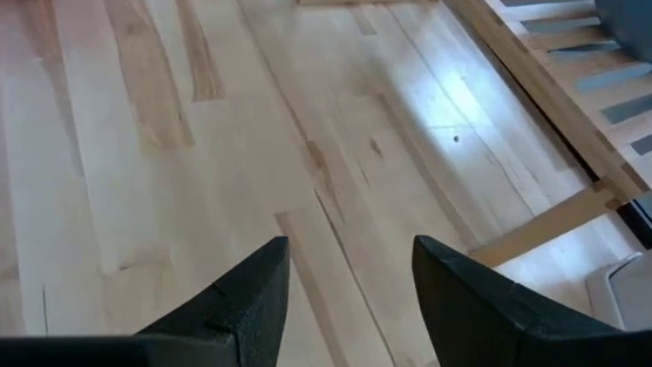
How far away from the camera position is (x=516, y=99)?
514 millimetres

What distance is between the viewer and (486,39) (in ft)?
0.896

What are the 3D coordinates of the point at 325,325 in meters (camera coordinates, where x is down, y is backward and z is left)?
(0.107, -0.286, 0.001)

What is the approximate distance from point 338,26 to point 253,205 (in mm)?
279

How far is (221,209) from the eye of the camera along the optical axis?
309 mm

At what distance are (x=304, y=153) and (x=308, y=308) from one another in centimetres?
14.5

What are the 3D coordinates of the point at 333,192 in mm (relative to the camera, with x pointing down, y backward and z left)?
(9, -351, -7)

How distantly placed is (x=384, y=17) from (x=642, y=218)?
0.397 m

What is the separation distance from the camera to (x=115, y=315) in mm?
247

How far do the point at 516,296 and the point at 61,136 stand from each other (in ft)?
1.116

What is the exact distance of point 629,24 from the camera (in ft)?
0.877

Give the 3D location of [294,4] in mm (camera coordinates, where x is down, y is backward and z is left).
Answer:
(-223, -479, 39)

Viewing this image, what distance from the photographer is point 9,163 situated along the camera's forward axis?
277 millimetres

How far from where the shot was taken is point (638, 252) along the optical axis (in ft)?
1.295

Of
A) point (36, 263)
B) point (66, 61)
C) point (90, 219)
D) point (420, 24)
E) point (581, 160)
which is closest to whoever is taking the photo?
point (36, 263)

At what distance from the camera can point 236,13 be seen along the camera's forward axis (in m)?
0.438

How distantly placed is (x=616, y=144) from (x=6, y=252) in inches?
15.24

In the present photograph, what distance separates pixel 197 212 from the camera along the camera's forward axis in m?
0.301

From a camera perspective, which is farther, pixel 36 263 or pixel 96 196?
pixel 96 196

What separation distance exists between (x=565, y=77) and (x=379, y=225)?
18.1 centimetres

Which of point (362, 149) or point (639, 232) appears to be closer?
point (362, 149)

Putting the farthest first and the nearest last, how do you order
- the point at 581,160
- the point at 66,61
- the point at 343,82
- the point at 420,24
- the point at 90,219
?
the point at 420,24
the point at 581,160
the point at 343,82
the point at 66,61
the point at 90,219

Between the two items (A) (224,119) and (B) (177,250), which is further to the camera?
(A) (224,119)
